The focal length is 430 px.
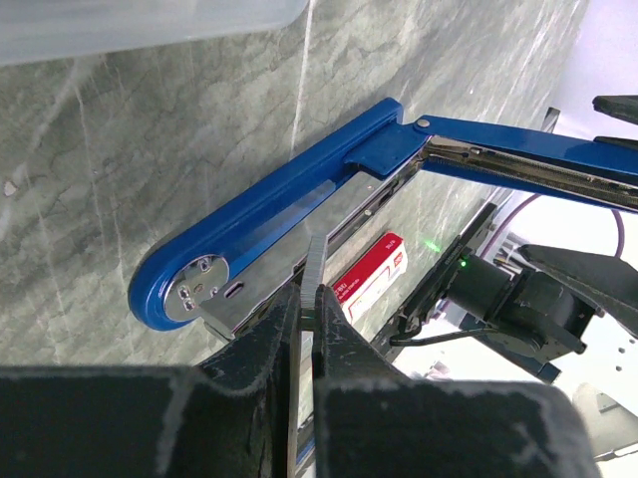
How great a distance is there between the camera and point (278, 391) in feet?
0.205

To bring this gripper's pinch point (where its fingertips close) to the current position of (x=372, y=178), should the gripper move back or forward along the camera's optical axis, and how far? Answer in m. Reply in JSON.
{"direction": "forward", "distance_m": 0.036}

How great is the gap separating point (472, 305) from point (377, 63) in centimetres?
35.7

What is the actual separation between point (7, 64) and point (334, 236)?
0.373ft

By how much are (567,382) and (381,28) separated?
0.894 m

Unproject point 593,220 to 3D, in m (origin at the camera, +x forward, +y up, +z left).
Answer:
(0.673, 0.030, -0.439)

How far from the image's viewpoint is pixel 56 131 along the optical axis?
0.337 feet

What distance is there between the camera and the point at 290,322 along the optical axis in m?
0.106

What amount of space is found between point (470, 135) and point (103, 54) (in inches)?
6.19

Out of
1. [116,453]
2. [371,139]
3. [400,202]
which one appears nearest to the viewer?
[116,453]

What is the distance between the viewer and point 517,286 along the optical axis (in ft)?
1.512

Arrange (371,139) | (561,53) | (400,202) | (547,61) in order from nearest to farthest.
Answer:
1. (371,139)
2. (400,202)
3. (547,61)
4. (561,53)

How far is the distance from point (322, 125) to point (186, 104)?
0.230 feet

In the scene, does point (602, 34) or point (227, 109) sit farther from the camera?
point (602, 34)

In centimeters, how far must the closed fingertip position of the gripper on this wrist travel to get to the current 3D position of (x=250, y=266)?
2.5

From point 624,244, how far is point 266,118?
2.319ft

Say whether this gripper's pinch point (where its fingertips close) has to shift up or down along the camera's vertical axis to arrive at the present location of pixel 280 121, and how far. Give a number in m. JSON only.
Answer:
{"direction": "up", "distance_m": 0.062}

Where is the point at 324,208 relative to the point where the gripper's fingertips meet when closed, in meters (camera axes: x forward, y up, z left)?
(0.027, 0.031, -0.005)

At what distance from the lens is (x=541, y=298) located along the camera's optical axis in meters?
0.430

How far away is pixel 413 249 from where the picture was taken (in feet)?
1.239

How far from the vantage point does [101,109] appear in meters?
0.108

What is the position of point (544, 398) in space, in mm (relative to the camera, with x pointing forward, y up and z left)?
(33, -13, -18)

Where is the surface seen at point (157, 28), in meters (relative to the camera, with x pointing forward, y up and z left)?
(0.108, 0.053, 0.040)

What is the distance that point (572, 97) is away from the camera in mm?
557

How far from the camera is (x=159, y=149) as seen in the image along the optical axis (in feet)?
0.417

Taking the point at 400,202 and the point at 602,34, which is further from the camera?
the point at 602,34

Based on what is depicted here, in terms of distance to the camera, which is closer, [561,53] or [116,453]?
[116,453]
